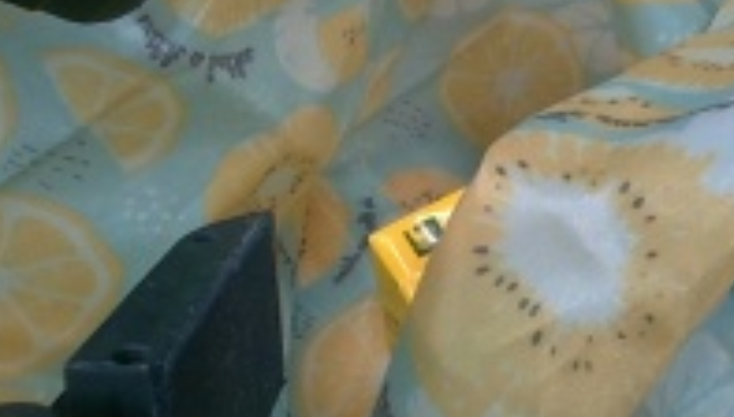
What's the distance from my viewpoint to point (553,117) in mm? 111 mm
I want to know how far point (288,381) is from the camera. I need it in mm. 246 mm
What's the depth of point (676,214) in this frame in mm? 96 mm
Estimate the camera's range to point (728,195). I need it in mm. 97 mm
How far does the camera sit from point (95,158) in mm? 173 mm
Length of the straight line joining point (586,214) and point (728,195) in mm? 19 mm
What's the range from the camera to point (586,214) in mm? 96 mm
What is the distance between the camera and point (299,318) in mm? 254 mm
